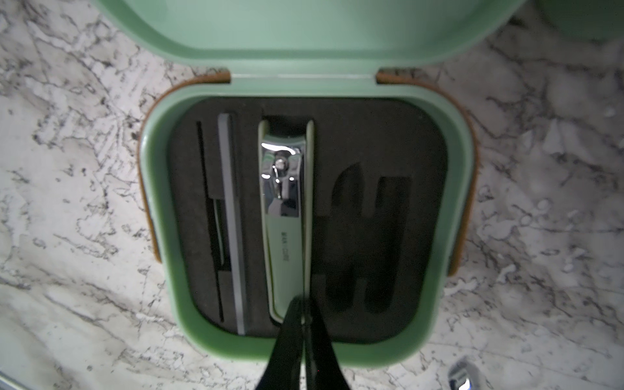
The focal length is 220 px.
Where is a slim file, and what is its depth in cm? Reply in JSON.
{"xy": [231, 219], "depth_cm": 8.3}
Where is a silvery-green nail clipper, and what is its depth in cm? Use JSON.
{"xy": [287, 219], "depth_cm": 8.2}
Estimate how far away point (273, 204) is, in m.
0.081
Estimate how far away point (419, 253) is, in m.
0.085
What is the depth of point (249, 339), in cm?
10.1
